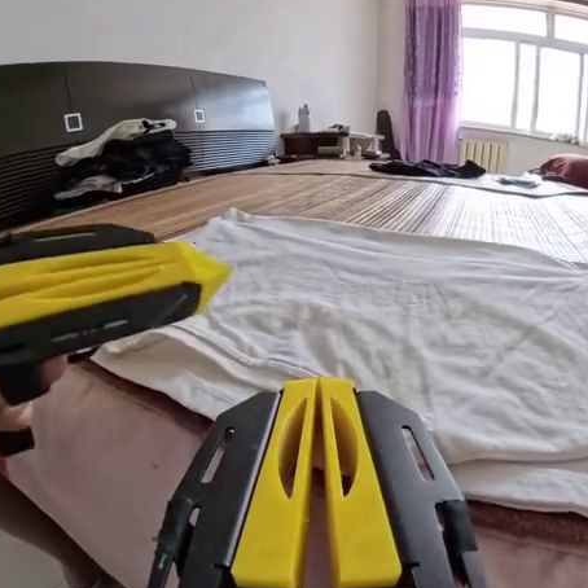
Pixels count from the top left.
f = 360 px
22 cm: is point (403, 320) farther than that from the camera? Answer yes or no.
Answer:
yes
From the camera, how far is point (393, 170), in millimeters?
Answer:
About 1566 mm.
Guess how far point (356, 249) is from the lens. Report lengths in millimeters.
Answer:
The depth is 526 mm.
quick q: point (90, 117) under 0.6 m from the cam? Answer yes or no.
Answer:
no
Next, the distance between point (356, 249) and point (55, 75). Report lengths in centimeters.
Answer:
Looks like 165.5 cm.
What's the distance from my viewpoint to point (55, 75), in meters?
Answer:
It's 1.286 m away.
